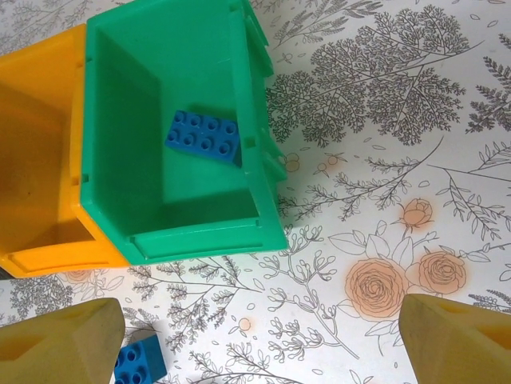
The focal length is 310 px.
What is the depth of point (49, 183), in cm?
29.8
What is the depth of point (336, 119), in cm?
23.5
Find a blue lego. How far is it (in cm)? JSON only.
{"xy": [139, 364], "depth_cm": 23.0}
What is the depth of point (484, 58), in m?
0.209
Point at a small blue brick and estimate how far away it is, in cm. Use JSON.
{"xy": [201, 135], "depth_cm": 24.3}
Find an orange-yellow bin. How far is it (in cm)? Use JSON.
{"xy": [49, 235], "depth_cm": 29.0}
